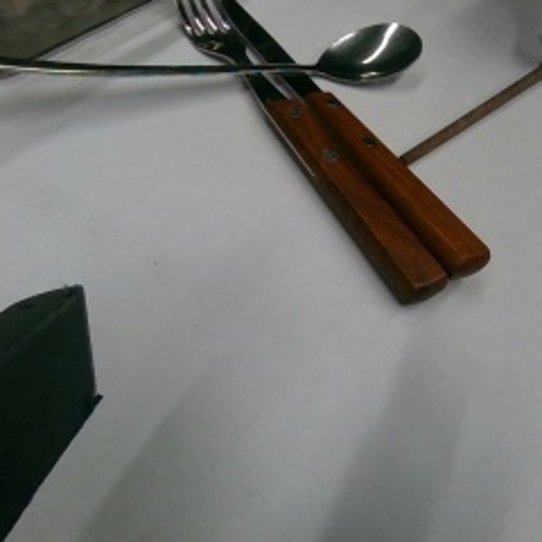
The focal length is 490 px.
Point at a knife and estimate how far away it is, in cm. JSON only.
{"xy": [461, 254], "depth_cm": 14.9}
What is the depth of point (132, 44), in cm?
21.7
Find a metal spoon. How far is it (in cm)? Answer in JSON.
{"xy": [378, 50], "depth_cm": 22.4}
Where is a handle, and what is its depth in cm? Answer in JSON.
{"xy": [407, 267], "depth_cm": 14.8}
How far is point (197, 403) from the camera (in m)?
0.124
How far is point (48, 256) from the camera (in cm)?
14.3
